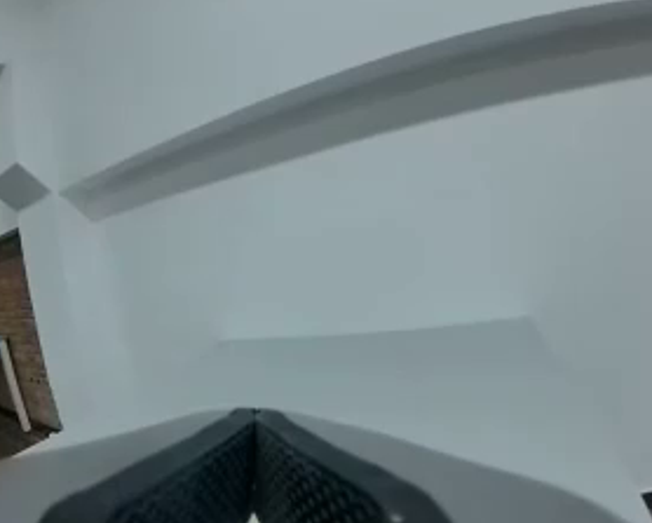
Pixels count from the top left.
**Which sits in front relative to the camera, the surface at (247, 252) or the surface at (127, 315)?**
The surface at (247, 252)

**Tell which is farther away: the surface at (317, 367) or the surface at (296, 240).**
The surface at (296, 240)

**Give me the range from the camera to the surface at (397, 275).**
42.8 inches

**Camera-to-surface at (141, 104) range?**
43.0 inches

**From this vantage point, how far off is the surface at (151, 50)?**
41.4 inches

**Distance between the surface at (127, 315) and the surface at (151, 50) please**
45.1 inches

